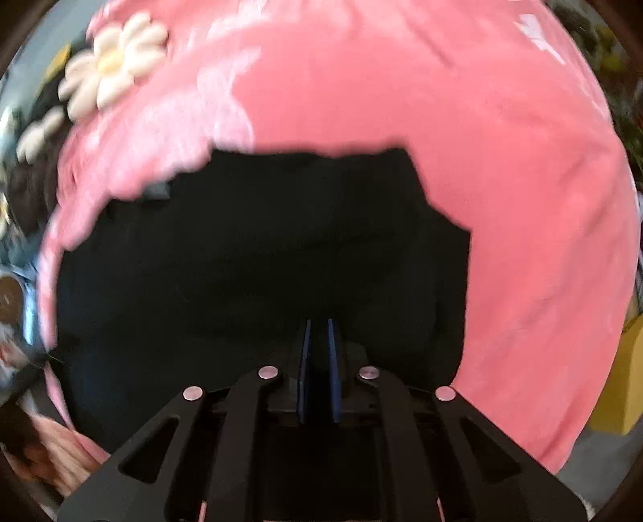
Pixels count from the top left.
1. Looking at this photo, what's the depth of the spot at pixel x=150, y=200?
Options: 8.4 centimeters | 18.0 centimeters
18.0 centimeters
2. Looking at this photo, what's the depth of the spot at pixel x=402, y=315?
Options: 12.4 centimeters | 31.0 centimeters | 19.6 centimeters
12.4 centimeters
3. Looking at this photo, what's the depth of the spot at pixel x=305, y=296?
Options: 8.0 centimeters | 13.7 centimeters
13.7 centimeters
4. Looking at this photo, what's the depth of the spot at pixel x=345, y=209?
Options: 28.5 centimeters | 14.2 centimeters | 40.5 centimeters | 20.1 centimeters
14.2 centimeters
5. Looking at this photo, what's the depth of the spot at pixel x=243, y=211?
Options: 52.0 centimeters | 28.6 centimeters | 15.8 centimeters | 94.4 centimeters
15.8 centimeters
